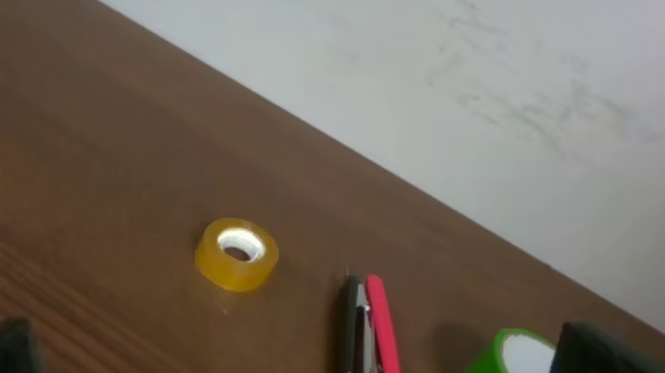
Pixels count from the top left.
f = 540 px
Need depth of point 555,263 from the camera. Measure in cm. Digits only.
64.5
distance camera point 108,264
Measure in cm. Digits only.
32.5
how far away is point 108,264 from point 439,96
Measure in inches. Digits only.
15.8
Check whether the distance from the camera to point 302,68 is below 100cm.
yes
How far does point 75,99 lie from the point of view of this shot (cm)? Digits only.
44.5
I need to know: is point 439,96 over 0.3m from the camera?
yes
